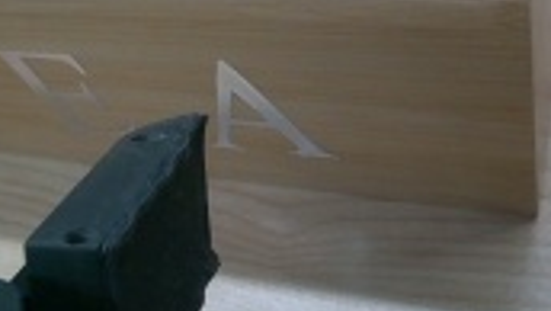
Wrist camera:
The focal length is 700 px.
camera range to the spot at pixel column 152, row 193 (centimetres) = 8
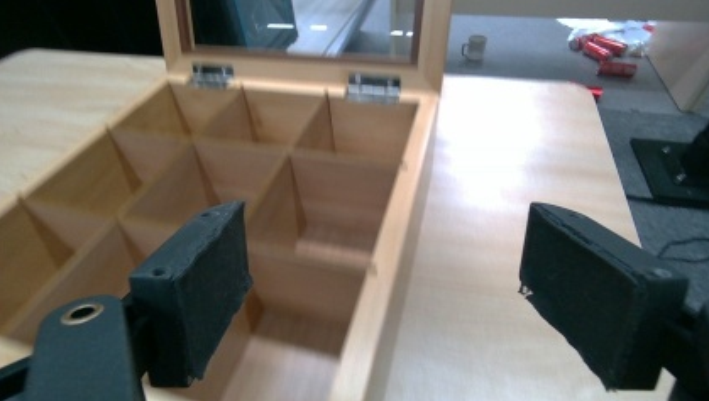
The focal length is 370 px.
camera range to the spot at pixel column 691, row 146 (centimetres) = 116
